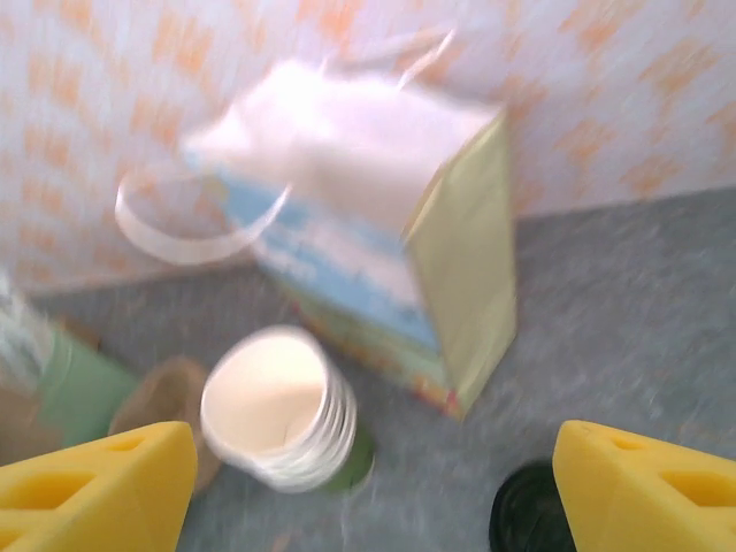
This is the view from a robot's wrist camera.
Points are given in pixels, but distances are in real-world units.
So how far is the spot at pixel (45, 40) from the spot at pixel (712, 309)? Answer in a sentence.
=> That's roughly 26.3 in.
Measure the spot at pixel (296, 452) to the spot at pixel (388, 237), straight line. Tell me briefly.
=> About 5.9 in apart.
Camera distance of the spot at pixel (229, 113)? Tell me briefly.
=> Somewhere near 13.6 in.
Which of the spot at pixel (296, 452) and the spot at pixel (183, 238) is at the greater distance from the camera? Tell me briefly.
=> Farther: the spot at pixel (183, 238)
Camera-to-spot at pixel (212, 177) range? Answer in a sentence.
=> The spot at pixel (212, 177) sits about 12.5 in away.
